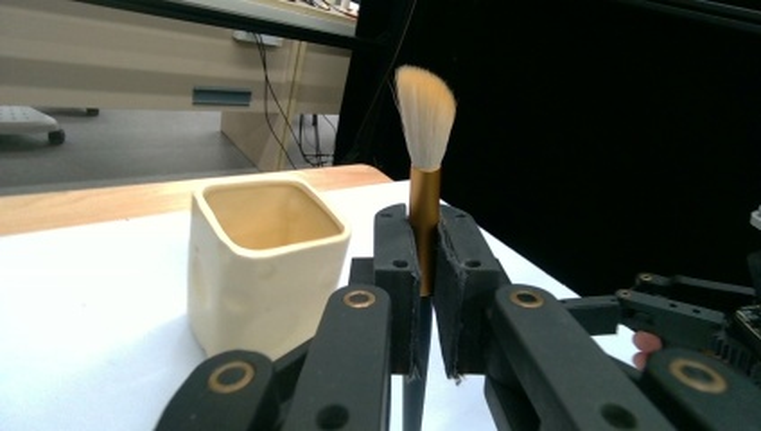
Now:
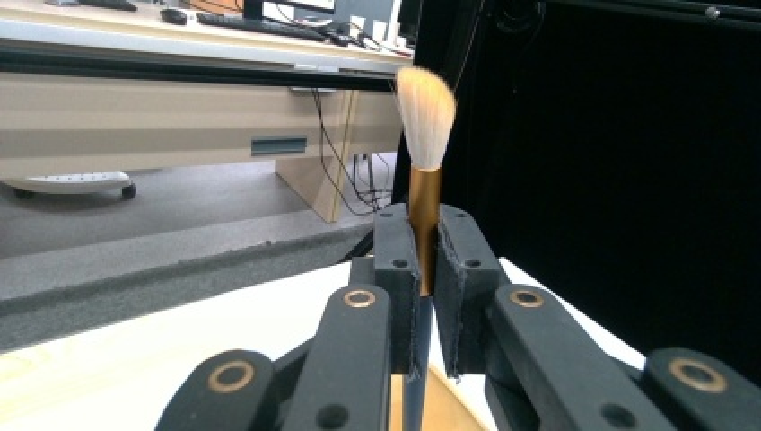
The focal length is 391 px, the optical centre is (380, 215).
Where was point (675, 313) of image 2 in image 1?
[578, 262]
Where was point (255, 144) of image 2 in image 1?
[197, 93]
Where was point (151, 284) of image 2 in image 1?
hidden
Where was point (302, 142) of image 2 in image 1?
[246, 96]
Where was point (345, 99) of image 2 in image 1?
[291, 56]
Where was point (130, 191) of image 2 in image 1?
[57, 136]
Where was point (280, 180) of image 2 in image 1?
[224, 136]
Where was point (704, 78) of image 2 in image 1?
[609, 51]
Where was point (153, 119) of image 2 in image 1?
[84, 54]
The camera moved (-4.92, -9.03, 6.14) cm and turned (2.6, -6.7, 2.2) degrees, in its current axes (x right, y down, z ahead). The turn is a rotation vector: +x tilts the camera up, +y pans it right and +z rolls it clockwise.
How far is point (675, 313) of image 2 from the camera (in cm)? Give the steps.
In image 1: (578, 262)
Lens distortion: small
With the camera's turn undone = (578, 262) rotated by (-2.6, 6.7, -2.2) degrees = (643, 275)
Disparity in y = 275 − 313 = -38 px
Pixels from centre = 275 − 215 = 60 px
Depth = (focal length × move down − pixels from centre × move ahead) ÷ disparity = (391 × (-9.03) − 60 × 6.14) ÷ (-38) = (-3530.73 − 368.4) ÷ (-38) = -3899.13 ÷ (-38) = 102.6 cm
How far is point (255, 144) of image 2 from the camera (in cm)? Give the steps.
In image 1: (197, 93)
Lens distortion: small
With the camera's turn undone = (197, 93) rotated by (-2.6, 6.7, -2.2) degrees = (248, 123)
Disparity in y = 123 − 144 = -21 px
Pixels from centre = 123 − 215 = -92 px
Depth = (focal length × move down − pixels from centre × move ahead) ÷ disparity = (391 × (-9.03) − (-92) × 6.14) ÷ (-21) = (-3530.73 − (-564.88)) ÷ (-21) = -2965.85 ÷ (-21) = 141.2 cm
